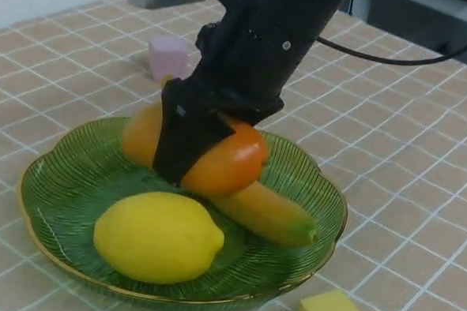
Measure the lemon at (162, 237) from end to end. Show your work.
Physical size ≈ 9.1 cm
Endpoints: (93, 237), (224, 237)
Size in the image = 224 − 93 = 131 px
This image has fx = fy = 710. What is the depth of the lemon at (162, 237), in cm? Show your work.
Depth = focal length × physical size ÷ size in the image = 710 × 9.1 ÷ 131 = 49.3 cm
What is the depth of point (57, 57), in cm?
78.1
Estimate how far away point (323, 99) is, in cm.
78.5
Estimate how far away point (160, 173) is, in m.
0.539
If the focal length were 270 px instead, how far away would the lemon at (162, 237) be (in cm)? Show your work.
Depth = focal length × physical size ÷ size in the image = 270 × 9.1 ÷ 131 = 18.8 cm
